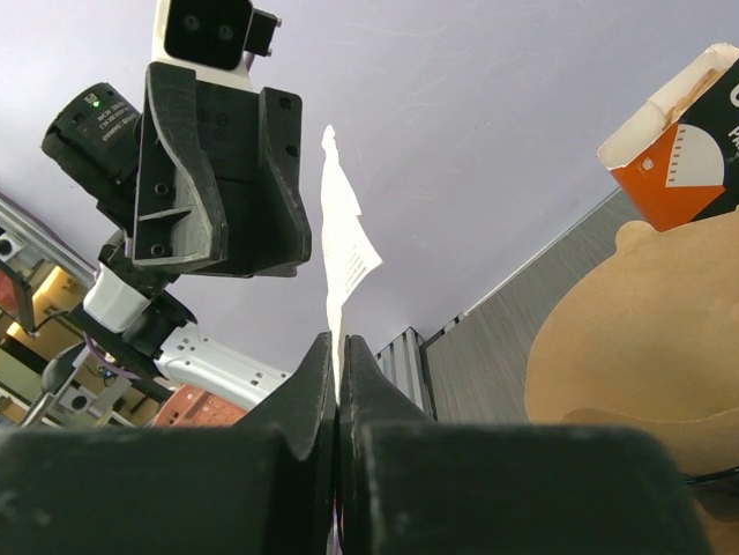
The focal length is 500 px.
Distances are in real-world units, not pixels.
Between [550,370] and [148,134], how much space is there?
211 mm

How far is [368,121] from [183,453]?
72.5 cm

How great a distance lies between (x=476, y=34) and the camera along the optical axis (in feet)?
2.204

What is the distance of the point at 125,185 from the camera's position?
312mm

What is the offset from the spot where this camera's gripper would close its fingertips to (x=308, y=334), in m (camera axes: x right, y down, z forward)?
(-0.096, 0.078, 0.706)

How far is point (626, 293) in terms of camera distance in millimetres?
214

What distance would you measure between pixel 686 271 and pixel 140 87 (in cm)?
70.6

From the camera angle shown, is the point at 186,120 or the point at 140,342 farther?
the point at 140,342

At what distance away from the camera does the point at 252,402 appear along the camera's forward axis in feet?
1.751

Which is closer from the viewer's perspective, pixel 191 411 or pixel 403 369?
pixel 403 369

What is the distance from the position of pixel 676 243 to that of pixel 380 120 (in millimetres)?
572

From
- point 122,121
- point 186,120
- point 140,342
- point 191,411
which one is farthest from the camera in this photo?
point 191,411

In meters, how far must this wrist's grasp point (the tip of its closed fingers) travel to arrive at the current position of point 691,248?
0.141

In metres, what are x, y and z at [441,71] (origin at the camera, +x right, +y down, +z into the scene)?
(0.098, -0.282, 0.691)

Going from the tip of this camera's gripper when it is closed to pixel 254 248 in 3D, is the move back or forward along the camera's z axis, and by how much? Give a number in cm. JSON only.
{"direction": "forward", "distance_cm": 10.3}

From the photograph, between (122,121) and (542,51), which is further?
(542,51)

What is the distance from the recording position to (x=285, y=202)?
218mm

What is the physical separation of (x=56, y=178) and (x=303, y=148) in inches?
14.93

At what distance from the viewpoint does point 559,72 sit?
27.22 inches

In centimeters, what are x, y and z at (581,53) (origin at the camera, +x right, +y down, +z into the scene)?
(28.4, -30.0, 68.2)

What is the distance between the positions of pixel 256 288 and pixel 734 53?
2.166 ft

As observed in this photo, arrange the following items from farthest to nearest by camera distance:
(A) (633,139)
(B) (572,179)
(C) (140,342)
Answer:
(B) (572,179)
(C) (140,342)
(A) (633,139)

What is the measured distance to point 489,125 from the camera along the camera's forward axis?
72.1cm

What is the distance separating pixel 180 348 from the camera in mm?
571

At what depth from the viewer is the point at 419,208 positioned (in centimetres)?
77.2

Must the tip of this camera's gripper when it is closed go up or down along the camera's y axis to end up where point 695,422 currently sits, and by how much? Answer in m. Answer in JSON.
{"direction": "down", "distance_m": 0.020}

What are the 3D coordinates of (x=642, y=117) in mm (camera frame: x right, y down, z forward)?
(253, -148, 473)
